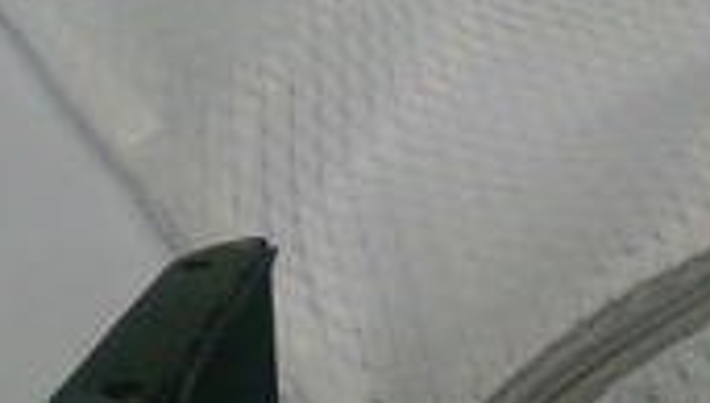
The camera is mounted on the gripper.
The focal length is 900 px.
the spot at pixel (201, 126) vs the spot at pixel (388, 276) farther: the spot at pixel (201, 126)
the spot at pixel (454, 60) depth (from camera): 21 cm
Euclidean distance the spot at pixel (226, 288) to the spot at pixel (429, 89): 12 cm
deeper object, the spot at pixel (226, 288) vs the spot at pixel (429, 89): the spot at pixel (429, 89)
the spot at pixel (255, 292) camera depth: 9 cm
